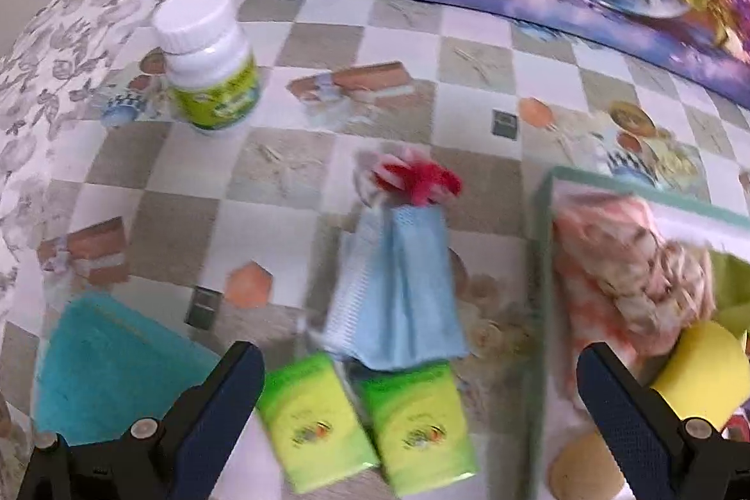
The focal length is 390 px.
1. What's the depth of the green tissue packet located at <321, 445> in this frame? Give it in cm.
16.8cm.
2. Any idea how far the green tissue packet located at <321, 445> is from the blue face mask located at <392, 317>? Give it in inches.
3.0in.
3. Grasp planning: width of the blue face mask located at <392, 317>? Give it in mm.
65mm.
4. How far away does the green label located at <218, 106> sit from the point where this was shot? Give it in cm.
21.8cm.
